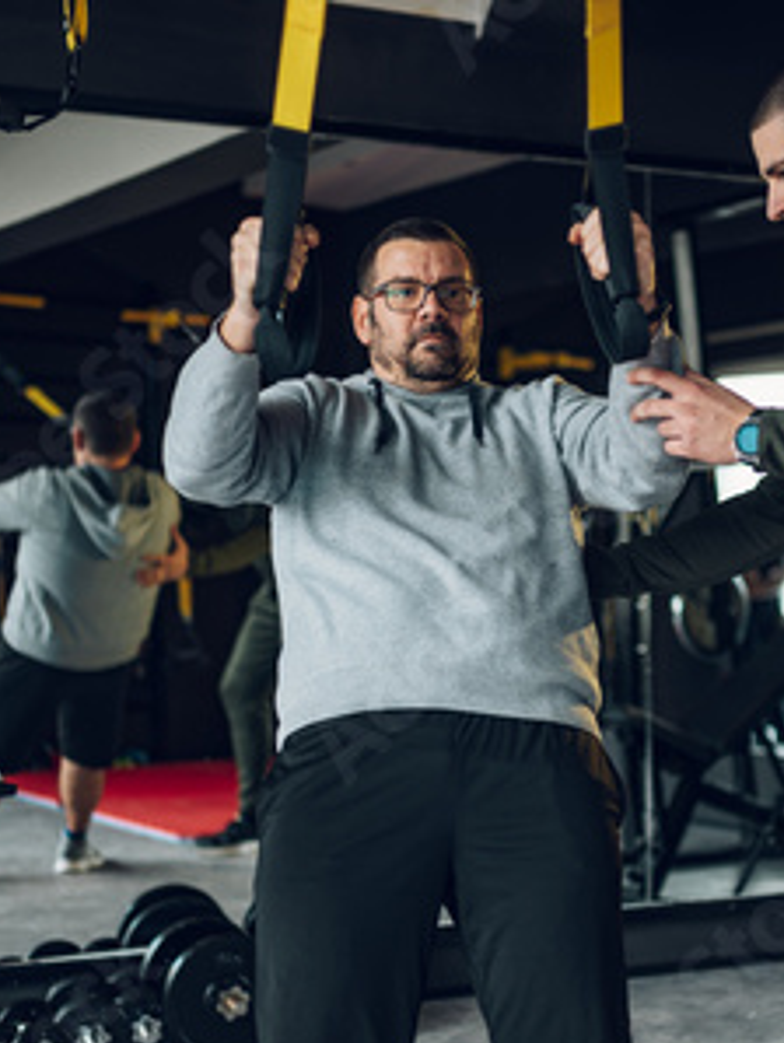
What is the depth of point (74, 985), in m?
3.320
